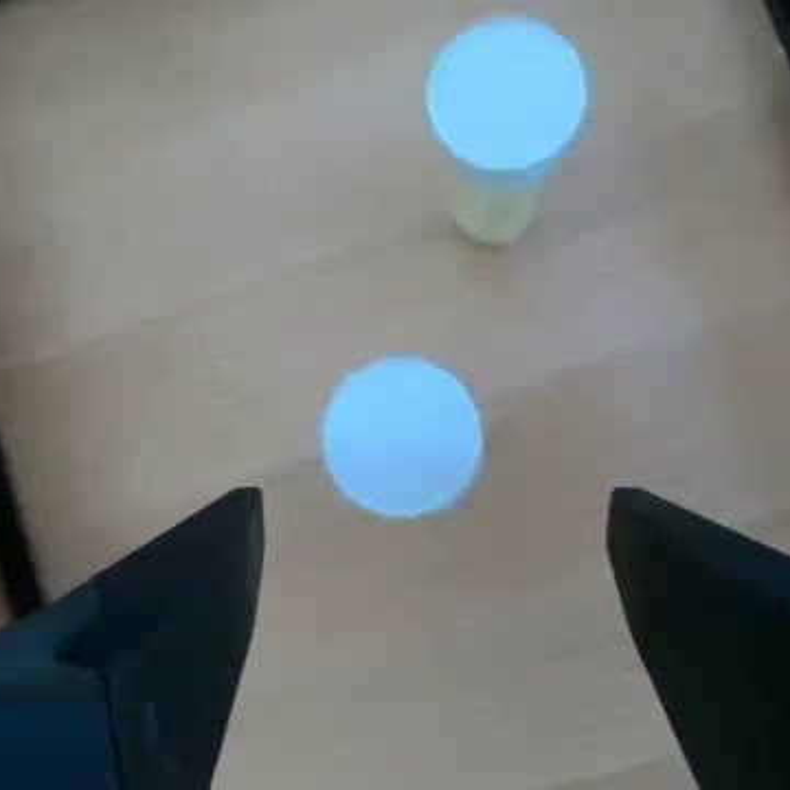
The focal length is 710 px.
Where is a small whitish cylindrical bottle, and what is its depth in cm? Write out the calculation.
Position in the image: (505, 86)
Endpoints: (427, 90), (561, 157)
Span in the image = √((561 − 427)² + (157 − 90)²) = 150 px
Actual span ≈ 2.5 cm
Distance = focal length × actual span / span in the image = 710 × 2.5 / 150 = 11.8 cm
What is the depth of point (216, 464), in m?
0.18
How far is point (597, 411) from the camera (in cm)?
17.0
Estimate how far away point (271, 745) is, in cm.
18.1
